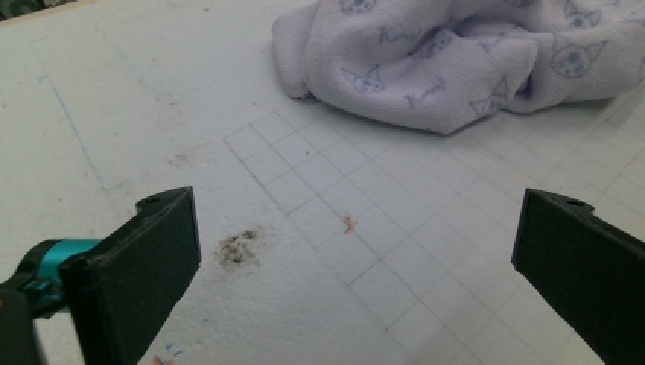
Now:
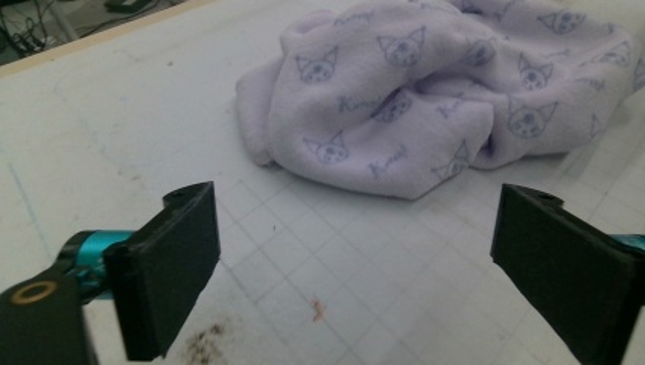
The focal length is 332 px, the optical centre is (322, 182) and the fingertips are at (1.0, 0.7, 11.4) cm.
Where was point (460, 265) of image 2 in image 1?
[493, 195]
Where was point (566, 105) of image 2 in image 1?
[615, 45]
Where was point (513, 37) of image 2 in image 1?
out of view
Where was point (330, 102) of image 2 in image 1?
[371, 32]
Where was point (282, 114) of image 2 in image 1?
[321, 43]
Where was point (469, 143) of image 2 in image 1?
[509, 79]
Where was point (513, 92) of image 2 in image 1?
[559, 32]
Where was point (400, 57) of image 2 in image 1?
out of view
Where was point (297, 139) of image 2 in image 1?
[335, 67]
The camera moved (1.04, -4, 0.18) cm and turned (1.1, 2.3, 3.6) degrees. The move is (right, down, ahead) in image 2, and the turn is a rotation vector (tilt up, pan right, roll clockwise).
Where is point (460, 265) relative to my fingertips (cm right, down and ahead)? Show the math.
In image 1: (493, 195)
Lens distortion: small
Without the rotation = (493, 195) rotated by (-1.1, -2.3, -3.6) degrees = (477, 191)
Disparity in y = 191 − 265 = -74 px
Pixels from centre = 191 − 182 = 9 px
Depth = (focal length × move down − pixels from centre × move ahead) / disparity = (332 × (-4) − 9 × 0.18) / (-74) = (-1328 − 1.62) / (-74) = -1329.62 / (-74) = 18.0 cm
Right of the camera = (x − centre x) × depth / focal length = (460 − 322) × 18.0 / 332 = 7.5 cm
Down from the camera = (y − centre y) × depth / focal length = (265 − 182) × 18.0 / 332 = 4.5 cm
From the fingertips = (right, down, depth) − fingertips = (7.5, 4.5, 18.0) − (1.0, 0.7, 11.4) = (6.5, 3.8, 6.6) cm
Would closing now pinch that exact spot? no
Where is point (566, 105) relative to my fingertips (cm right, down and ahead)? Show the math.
In image 1: (615, 45)
Lens distortion: small
Without the rotation = (615, 45) rotated by (-1.1, -2.3, -3.6) degrees = (581, 40)
Disparity in y = 40 − 105 = -65 px
Pixels from centre = 40 − 182 = -142 px
Depth = (focal length × move down − pixels from centre × move ahead) / disparity = (332 × (-4) − (-142) × 0.18) / (-65) = (-1328 − (-25.56)) / (-65) = -1302.44 / (-65) = 20.0 cm
Right of the camera ≈ 14.9 cm
Down from the camera ≈ -4.7 cm
From the fingertips = (right, down, depth) − fingertips = (14.9, -4.7, 20.0) − (1.0, 0.7, 11.4) = (13.9, -5.4, 8.6) cm
Would closing now pinch that exact spot? no
